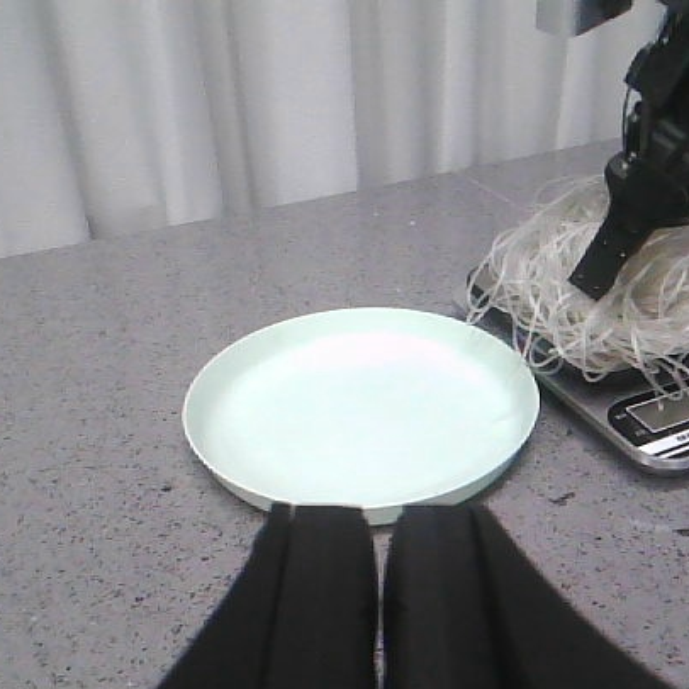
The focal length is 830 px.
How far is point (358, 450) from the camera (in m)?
0.423
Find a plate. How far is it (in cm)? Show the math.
Position in the image: (377, 411)
Edge pixels: (189, 388), (529, 436)
Span in pixels = √((529 − 189)² + (436 − 388)²) = 343 px
True span ≈ 18.4 cm
Depth = focal length × true span / span in pixels = 830 × 18.4 / 343 = 44.5 cm
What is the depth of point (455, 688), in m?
0.082
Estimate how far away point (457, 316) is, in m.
0.546
